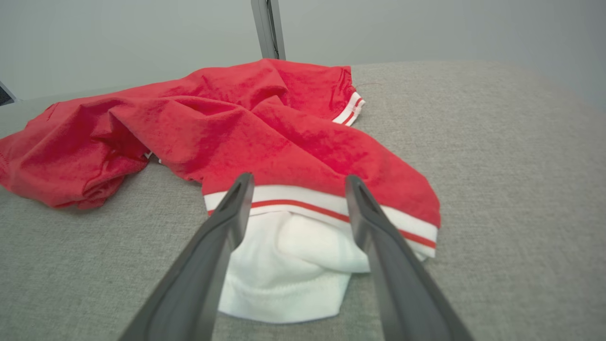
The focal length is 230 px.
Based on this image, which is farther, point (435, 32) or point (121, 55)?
point (121, 55)

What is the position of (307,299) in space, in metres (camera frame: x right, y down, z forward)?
(0.002, 0.066, 0.115)

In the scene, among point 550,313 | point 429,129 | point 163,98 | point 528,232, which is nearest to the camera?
point 550,313

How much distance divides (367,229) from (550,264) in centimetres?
12.6

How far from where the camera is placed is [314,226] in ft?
0.42

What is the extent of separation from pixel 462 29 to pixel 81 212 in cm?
75.7

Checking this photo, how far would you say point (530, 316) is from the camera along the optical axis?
0.349 ft

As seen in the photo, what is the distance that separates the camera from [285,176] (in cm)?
14.2

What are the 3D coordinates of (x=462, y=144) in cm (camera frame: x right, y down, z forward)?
(13.4, -2.0, 19.1)

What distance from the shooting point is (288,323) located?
114mm

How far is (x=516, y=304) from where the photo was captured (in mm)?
110

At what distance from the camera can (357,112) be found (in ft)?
0.72

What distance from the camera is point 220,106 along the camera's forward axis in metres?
0.18

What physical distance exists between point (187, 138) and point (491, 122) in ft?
0.86

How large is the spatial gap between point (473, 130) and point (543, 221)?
93 mm

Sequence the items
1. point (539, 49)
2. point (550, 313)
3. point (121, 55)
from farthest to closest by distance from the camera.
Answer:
point (121, 55) > point (539, 49) > point (550, 313)

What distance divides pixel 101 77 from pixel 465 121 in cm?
99.4

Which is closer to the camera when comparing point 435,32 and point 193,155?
point 193,155

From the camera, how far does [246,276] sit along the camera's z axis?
0.371ft

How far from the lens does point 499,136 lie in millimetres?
195

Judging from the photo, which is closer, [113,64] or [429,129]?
[429,129]

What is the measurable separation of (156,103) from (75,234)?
11.2 centimetres

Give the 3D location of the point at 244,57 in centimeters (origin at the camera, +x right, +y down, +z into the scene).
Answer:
(-16.5, -30.9, 64.3)
